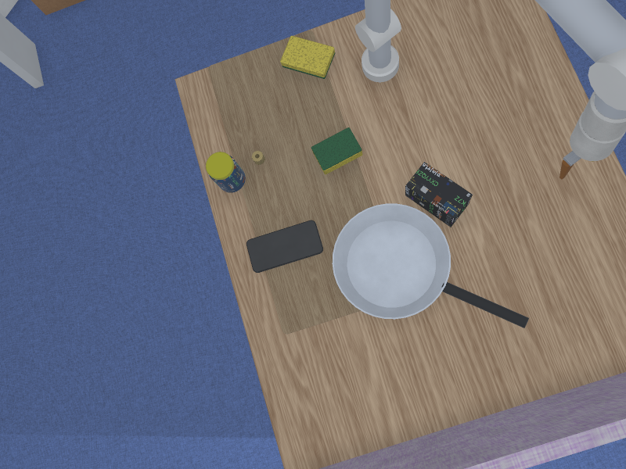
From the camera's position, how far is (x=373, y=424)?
1.18 meters

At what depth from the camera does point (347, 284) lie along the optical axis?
123.2 centimetres

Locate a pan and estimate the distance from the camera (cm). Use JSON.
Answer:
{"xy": [399, 265], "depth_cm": 124.1}

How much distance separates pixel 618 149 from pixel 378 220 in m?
1.35

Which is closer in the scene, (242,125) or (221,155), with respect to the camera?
(221,155)

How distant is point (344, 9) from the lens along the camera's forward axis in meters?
2.44

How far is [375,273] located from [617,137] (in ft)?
1.95

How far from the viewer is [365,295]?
1237 millimetres

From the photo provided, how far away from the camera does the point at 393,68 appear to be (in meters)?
1.31

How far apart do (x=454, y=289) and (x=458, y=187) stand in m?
0.20

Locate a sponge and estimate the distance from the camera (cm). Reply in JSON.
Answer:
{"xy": [336, 151], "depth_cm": 128.6}

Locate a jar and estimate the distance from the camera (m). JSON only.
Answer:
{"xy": [225, 172], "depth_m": 1.237}

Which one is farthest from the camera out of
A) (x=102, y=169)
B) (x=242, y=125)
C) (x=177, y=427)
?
(x=102, y=169)

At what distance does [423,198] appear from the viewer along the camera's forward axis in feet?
3.94

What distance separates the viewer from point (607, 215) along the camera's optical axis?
47.59 inches

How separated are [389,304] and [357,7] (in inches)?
64.02

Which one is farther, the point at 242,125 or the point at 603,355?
the point at 242,125

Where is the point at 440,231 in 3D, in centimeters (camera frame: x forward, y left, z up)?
(120.3, -26.1, 0.6)

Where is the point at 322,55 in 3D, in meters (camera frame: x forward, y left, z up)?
(1.351, -0.022, 0.409)

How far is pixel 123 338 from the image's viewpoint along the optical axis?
226.7cm
